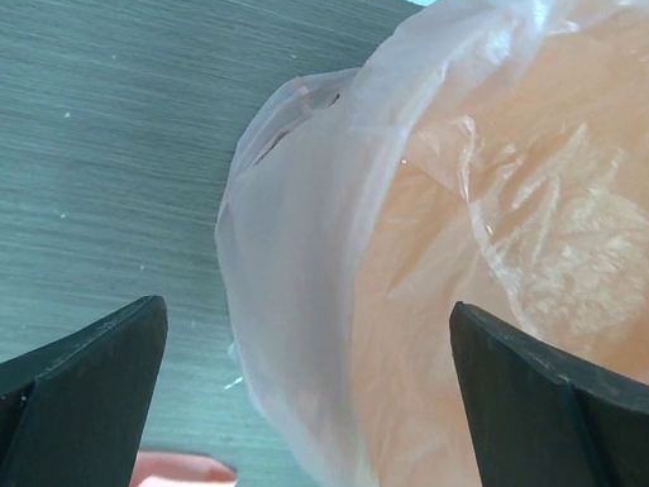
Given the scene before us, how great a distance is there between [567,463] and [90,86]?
0.38 metres

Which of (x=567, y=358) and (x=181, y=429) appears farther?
(x=181, y=429)

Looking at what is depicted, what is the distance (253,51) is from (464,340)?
31.4cm

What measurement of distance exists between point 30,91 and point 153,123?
3.38 inches

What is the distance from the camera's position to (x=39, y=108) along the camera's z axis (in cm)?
34.7

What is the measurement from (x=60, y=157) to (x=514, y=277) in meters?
0.32

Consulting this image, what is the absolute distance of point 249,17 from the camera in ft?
1.25

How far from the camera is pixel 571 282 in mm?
281

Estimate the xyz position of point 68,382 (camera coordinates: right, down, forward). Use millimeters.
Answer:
(-47, 25, 89)

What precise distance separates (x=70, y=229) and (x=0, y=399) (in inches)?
12.35

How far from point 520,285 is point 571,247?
0.114 feet

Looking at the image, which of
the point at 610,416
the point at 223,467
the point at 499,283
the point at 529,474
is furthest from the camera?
the point at 223,467

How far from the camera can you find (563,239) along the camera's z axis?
279mm

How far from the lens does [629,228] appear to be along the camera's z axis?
0.27 metres

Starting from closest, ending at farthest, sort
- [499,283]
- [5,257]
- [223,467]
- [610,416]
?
[610,416] → [499,283] → [5,257] → [223,467]

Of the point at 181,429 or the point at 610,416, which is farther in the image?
the point at 181,429

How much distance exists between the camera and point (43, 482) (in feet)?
0.26

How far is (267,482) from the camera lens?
0.38 m

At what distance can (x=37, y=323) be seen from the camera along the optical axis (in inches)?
13.59

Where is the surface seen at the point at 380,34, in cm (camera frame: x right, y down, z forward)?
(4.5, -16.9, 40.4)

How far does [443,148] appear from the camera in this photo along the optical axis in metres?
0.27

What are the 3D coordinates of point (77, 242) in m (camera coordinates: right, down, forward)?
(-0.178, -0.001, 0.352)
